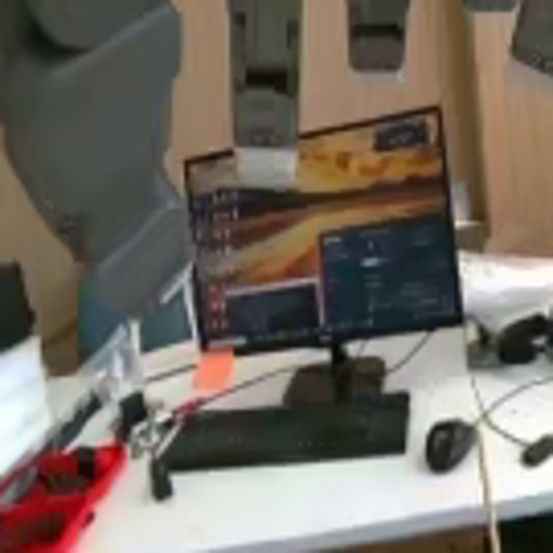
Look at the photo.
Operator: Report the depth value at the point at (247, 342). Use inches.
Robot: 45.7in
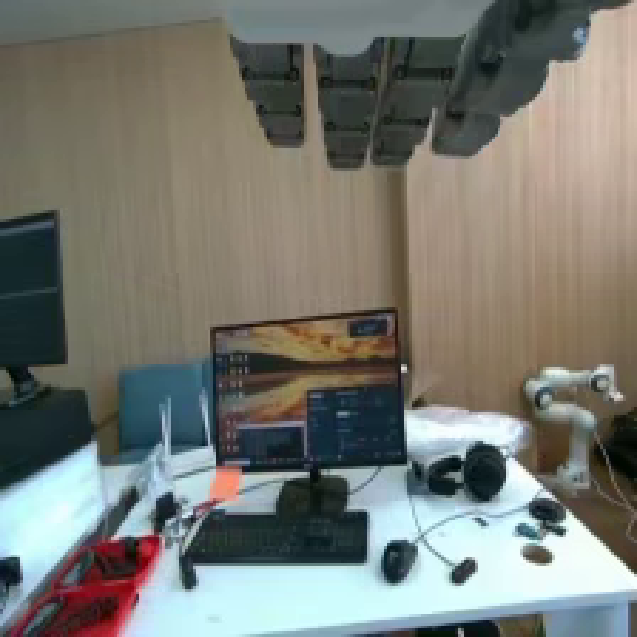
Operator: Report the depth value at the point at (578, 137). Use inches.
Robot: 100.2in
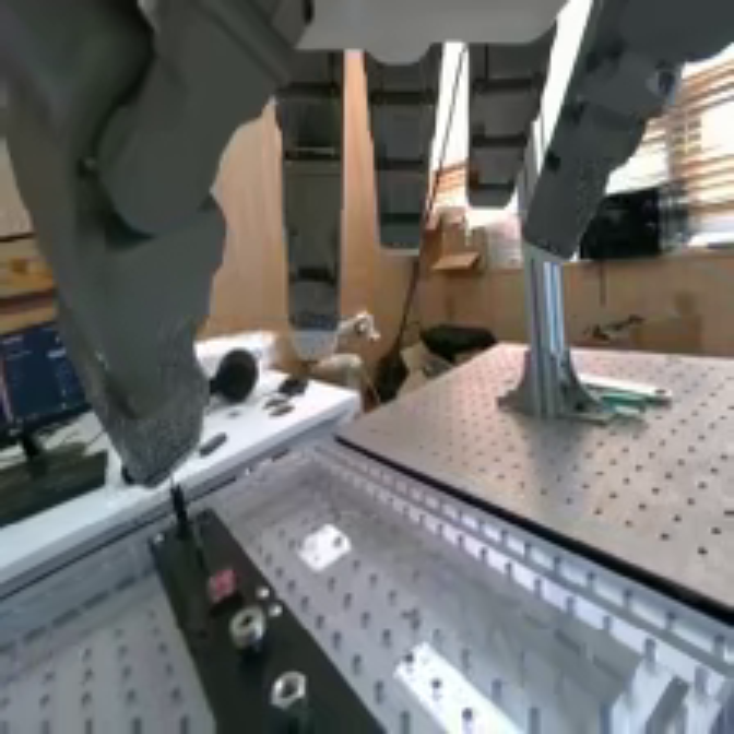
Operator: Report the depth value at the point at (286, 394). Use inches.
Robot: 43.9in
